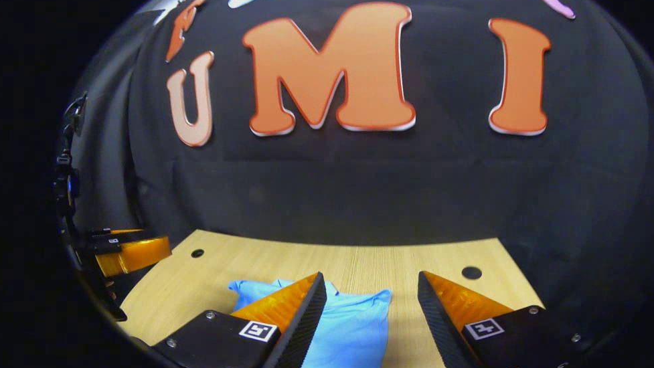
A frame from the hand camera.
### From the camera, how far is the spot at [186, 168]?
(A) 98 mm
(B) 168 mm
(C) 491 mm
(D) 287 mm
(C)

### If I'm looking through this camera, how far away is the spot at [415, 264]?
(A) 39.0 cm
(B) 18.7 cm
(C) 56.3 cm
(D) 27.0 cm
(A)

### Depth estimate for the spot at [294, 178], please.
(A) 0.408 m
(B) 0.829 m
(A)

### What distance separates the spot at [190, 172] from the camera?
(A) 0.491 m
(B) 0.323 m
(A)

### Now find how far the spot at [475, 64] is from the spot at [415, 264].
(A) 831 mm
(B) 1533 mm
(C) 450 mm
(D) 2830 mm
(C)

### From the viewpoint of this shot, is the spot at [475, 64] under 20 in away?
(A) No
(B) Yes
(B)

